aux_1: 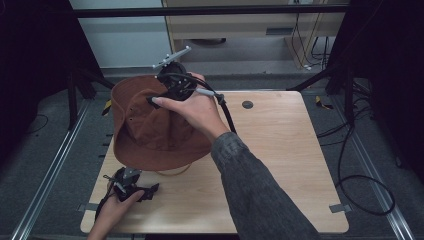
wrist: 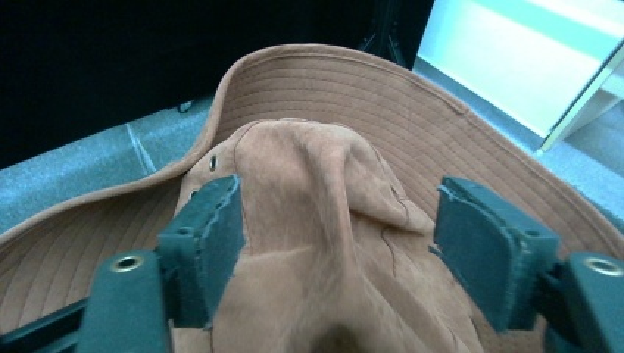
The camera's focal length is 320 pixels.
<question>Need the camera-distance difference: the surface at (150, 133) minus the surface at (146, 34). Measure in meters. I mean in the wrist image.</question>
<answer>0.37</answer>
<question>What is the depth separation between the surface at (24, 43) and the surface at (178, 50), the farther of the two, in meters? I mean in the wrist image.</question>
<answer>0.27</answer>
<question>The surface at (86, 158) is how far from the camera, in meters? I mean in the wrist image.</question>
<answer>1.35</answer>
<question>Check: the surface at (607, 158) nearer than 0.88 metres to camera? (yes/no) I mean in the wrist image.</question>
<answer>no</answer>
